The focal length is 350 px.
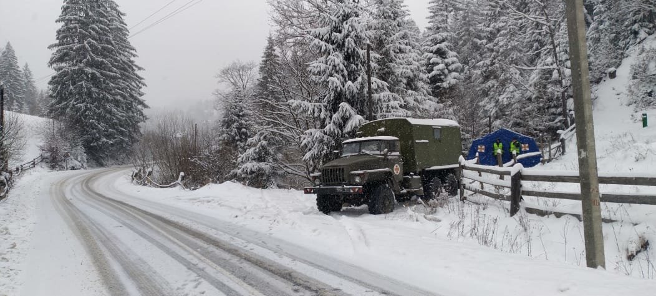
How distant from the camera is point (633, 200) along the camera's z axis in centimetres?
582

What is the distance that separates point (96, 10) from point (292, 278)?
4875 cm

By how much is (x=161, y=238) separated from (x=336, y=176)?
452cm

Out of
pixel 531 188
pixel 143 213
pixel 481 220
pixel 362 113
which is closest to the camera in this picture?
pixel 481 220

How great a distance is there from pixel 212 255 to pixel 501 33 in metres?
34.6

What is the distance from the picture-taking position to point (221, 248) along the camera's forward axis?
248 inches

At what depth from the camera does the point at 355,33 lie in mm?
17141

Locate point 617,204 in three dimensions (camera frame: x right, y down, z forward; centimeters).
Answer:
(590, 115, 715)

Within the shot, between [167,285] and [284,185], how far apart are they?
21.6 metres

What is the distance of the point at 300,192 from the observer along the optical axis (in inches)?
617

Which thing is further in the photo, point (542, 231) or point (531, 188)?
point (531, 188)

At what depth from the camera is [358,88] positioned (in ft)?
56.1

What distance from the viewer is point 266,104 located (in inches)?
949

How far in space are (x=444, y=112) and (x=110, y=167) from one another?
1537 inches

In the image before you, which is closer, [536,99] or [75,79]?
[536,99]

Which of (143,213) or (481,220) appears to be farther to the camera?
(143,213)

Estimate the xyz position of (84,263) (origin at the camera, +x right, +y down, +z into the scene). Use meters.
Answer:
(-4.00, 1.89, 5.76)

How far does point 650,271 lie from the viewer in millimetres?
5293

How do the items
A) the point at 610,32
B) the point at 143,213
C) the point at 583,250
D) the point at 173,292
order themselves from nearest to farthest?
the point at 173,292 → the point at 583,250 → the point at 143,213 → the point at 610,32

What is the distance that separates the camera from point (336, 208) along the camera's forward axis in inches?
411

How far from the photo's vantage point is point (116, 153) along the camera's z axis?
45500 millimetres

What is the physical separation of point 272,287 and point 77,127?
46.2 metres

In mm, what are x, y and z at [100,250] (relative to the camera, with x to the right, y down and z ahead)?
(-4320, 1932, 6656)
